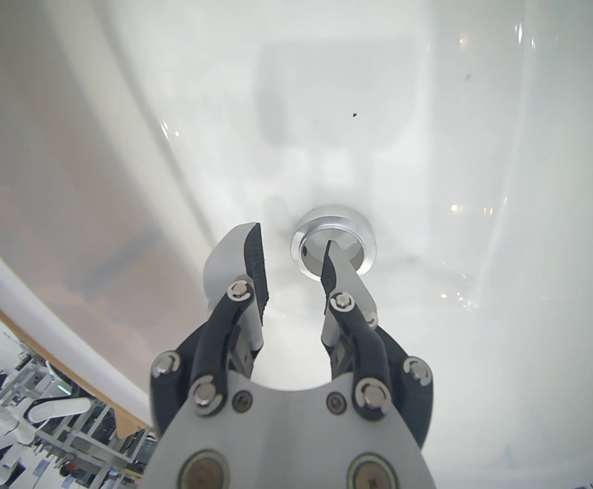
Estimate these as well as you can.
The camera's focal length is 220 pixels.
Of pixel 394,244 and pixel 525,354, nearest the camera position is pixel 394,244.
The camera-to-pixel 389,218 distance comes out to 12.5 cm.
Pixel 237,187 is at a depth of 13.3 cm.
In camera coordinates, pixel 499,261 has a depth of 12.6 cm.
